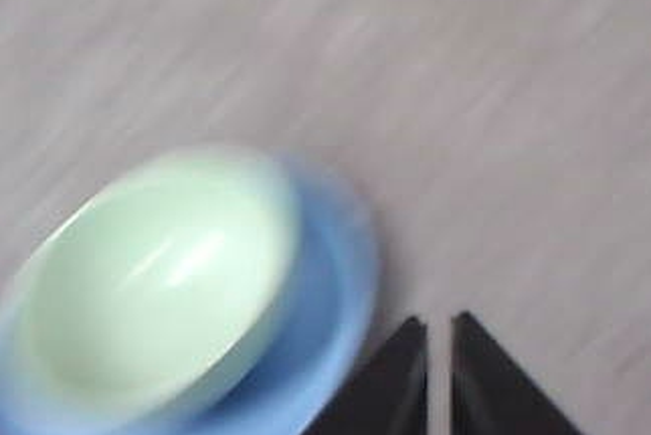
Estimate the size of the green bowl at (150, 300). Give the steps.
Physical size ~ 13.7 cm
Edges: (13, 313), (290, 263)
Size in the image = sqrt((290 - 13)**2 + (313 - 263)**2) = 281 px
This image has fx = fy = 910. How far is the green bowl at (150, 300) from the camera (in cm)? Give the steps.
Depth = focal length * physical size / size in the image = 910 * 13.7 / 281 = 44.4 cm
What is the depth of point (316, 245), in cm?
47.6
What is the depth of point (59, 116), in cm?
61.5
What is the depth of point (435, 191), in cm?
50.1
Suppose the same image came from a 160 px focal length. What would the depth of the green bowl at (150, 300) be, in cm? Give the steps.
Depth = focal length * physical size / size in the image = 160 * 13.7 / 281 = 7.8 cm
